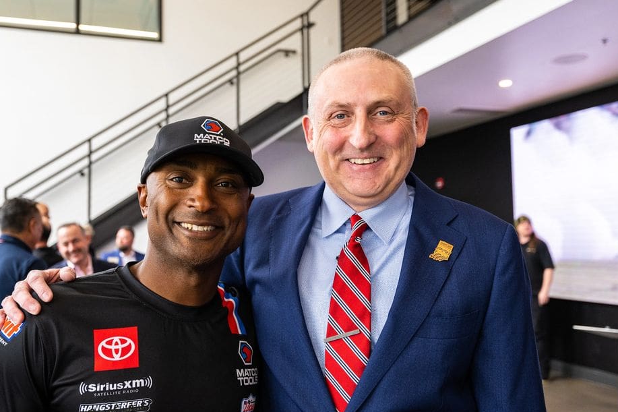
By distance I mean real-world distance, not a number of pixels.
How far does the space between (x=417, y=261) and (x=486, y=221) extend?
0.21 metres

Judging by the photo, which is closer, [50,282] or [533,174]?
[50,282]

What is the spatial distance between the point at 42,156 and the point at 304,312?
313 inches

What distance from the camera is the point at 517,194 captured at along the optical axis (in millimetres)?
7670

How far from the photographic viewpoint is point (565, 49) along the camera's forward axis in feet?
17.2

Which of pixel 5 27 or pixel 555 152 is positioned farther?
pixel 5 27

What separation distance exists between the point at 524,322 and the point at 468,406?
240mm

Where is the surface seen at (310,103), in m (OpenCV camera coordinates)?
(0.00, -0.28, 1.66)

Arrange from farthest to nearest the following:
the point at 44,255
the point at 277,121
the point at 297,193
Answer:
the point at 277,121 > the point at 44,255 > the point at 297,193

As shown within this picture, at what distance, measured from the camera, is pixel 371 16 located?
10.4 metres

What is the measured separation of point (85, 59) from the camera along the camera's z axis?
8767 millimetres

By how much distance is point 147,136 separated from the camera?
9030mm

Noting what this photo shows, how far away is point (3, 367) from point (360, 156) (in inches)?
36.6

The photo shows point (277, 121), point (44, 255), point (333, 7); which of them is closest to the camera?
point (44, 255)

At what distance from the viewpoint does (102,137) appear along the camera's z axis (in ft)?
28.7

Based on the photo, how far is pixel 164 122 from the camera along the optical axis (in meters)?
8.98

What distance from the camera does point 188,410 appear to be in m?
1.30

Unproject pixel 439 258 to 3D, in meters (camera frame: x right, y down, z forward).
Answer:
(0.32, 0.13, 1.47)

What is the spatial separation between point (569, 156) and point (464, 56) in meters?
2.37

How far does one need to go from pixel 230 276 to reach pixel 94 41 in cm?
815

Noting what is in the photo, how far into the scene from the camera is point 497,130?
26.9 ft

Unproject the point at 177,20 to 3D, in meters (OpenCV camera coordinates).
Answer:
(-2.03, -2.86, 9.25)

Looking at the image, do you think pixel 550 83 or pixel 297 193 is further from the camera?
pixel 550 83
